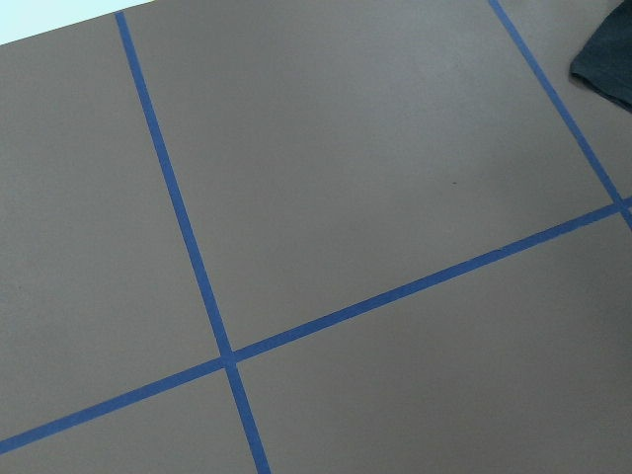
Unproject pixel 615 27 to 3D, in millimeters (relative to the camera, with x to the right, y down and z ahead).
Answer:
(335, -238, 510)

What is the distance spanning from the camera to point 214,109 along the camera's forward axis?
1.551 feet

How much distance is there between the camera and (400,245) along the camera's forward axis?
432 mm

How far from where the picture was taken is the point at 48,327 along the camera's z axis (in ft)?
1.32

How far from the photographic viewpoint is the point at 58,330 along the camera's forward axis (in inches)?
15.87

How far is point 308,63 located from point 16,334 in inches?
15.07

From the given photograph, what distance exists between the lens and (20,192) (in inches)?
17.39

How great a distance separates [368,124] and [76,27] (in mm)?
337

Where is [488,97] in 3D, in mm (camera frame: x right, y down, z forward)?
(180, -150, 482)

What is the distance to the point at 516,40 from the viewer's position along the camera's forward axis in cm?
50.5

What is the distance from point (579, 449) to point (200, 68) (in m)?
0.51

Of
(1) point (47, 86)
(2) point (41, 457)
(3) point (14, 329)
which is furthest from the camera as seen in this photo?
(1) point (47, 86)

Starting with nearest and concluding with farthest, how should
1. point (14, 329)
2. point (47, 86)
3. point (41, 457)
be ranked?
point (41, 457) < point (14, 329) < point (47, 86)

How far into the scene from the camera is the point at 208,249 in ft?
1.40

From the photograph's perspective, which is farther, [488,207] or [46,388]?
[488,207]

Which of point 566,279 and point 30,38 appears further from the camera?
point 30,38

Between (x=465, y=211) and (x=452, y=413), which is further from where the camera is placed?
(x=465, y=211)

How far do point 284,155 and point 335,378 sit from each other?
218mm

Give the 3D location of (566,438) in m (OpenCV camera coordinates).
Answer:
(0.209, 0.167, 0.383)

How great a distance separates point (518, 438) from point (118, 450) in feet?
1.09

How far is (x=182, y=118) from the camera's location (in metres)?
0.47

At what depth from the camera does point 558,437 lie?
1.258 feet

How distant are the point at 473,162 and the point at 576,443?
0.875 ft
